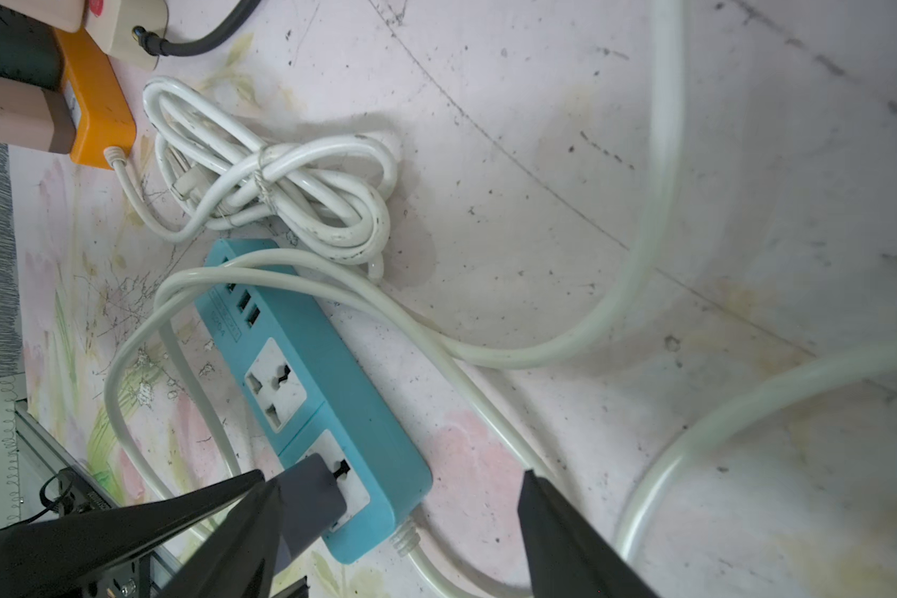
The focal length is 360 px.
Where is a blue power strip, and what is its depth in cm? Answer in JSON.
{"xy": [296, 372], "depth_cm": 16.7}
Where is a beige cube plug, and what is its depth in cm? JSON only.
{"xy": [23, 112], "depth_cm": 25.2}
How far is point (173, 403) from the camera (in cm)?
29.1
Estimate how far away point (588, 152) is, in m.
0.125
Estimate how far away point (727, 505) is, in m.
0.112
